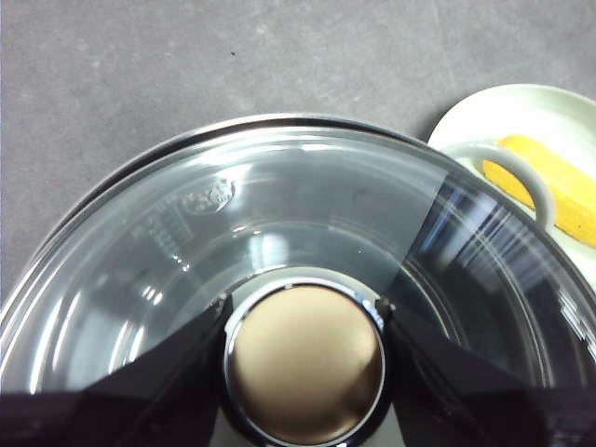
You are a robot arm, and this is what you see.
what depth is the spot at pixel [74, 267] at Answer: 151 mm
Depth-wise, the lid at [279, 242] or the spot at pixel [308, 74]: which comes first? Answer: the lid at [279, 242]
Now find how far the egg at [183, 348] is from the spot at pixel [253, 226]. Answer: I can't find the egg in this picture.
